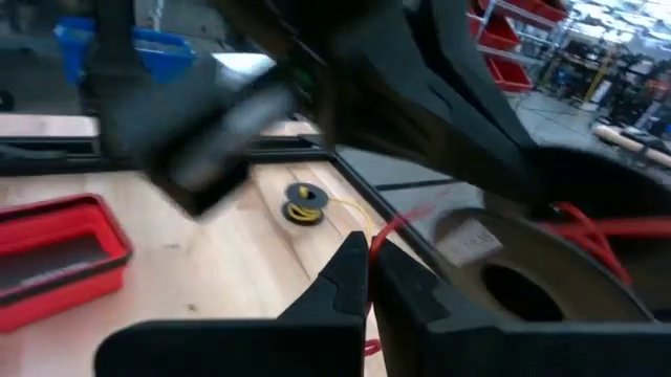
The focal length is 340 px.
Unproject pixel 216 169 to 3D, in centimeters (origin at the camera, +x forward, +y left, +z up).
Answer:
(11.1, 4.0, 0.7)

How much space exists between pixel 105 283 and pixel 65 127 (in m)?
0.37

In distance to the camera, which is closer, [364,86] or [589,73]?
[364,86]

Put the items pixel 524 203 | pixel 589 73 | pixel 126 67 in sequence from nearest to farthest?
pixel 524 203
pixel 126 67
pixel 589 73

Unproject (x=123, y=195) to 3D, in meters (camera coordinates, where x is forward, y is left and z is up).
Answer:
(0.455, 0.289, -0.007)

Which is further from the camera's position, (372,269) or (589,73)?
(589,73)

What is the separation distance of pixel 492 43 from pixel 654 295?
313.2cm

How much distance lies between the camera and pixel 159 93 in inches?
3.54

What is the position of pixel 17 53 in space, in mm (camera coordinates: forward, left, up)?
(2287, 2172, 925)

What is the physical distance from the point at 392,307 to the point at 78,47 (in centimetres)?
191.8

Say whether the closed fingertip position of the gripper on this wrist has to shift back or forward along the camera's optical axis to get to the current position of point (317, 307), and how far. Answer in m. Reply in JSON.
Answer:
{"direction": "back", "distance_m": 0.048}

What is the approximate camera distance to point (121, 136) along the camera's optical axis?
84mm

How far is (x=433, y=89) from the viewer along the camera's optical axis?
112 millimetres

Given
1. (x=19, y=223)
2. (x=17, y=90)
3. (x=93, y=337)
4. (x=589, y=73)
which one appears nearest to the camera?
(x=93, y=337)

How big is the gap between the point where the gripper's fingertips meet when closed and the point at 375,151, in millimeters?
49

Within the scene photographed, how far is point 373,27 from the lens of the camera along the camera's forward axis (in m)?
0.10

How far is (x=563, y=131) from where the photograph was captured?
4.20 meters

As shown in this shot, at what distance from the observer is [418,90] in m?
0.11

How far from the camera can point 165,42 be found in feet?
6.11

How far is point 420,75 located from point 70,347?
353mm

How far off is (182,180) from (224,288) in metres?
0.30

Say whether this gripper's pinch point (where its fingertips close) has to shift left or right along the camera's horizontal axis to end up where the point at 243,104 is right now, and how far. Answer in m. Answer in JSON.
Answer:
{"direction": "left", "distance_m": 0.041}

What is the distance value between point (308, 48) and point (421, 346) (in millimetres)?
90

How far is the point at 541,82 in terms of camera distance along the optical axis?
5097 mm

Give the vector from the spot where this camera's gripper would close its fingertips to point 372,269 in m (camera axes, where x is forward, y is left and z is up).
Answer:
(-0.020, 0.001, -0.002)

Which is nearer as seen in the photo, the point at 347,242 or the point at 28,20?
the point at 347,242

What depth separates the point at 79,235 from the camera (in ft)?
1.22
